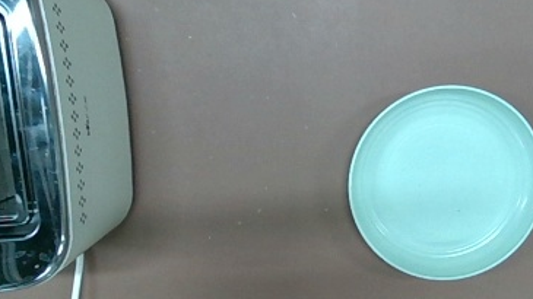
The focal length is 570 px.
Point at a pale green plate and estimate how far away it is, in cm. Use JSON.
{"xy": [447, 181], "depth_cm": 58.2}
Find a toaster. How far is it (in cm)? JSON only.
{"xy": [82, 114], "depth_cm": 43.9}
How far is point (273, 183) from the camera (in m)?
0.586
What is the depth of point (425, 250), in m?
0.590
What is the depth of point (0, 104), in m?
0.418
